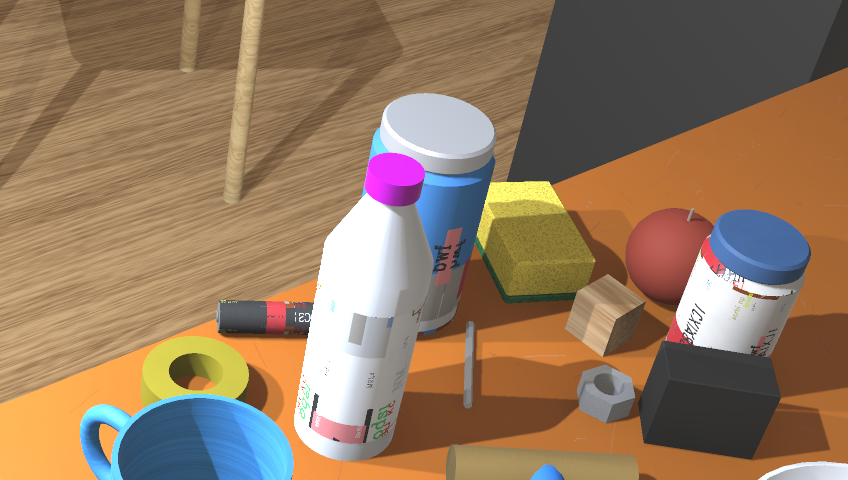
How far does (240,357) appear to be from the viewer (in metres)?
0.81

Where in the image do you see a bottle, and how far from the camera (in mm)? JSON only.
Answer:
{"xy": [366, 316], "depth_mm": 715}

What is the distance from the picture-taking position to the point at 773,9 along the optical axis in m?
1.71

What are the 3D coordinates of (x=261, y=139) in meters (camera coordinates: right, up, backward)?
(-0.267, 0.165, -2.198)

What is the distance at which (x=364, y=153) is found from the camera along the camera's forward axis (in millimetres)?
2221

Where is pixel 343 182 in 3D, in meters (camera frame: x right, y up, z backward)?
(-0.129, 0.092, -2.144)

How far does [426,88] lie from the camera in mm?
2425

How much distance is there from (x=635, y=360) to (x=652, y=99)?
105.0cm

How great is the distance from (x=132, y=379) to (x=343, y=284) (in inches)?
6.82

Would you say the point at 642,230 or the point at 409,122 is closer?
the point at 409,122

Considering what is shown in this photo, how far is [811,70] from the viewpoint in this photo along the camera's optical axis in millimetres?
1691

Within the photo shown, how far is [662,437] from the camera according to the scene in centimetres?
83.6

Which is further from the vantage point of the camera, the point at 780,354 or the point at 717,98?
the point at 717,98

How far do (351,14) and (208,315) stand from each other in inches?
37.26

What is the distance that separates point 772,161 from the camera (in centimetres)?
114.7

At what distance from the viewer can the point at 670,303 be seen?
3.085 feet

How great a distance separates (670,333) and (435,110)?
22.1cm

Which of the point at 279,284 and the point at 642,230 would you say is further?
the point at 279,284
